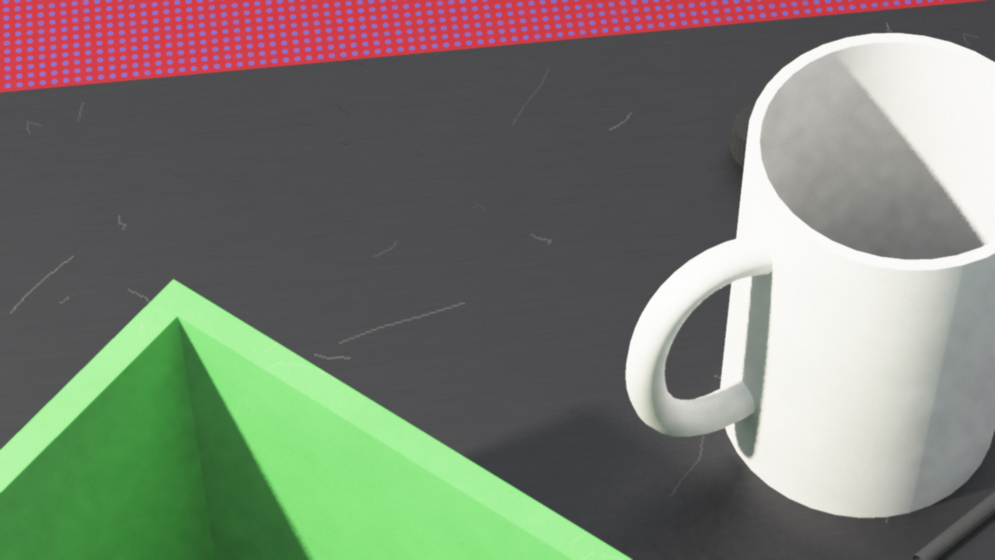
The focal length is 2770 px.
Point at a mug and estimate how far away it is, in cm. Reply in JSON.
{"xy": [836, 323], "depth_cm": 69.0}
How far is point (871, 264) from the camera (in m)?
0.668
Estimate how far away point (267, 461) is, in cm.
66.9
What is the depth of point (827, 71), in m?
0.715
